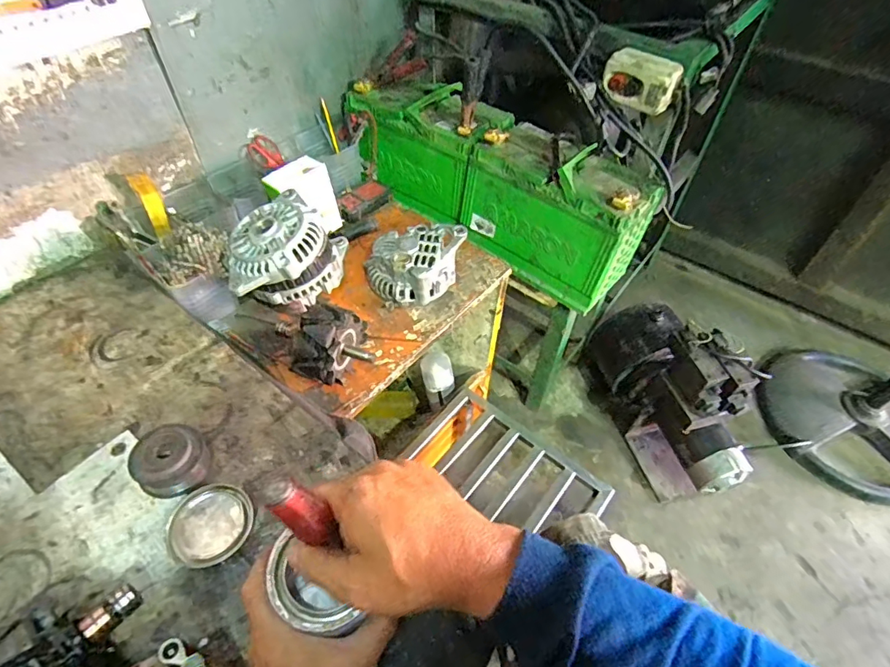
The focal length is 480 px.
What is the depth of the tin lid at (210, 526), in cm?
46.5
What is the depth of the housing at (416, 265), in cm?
77.7
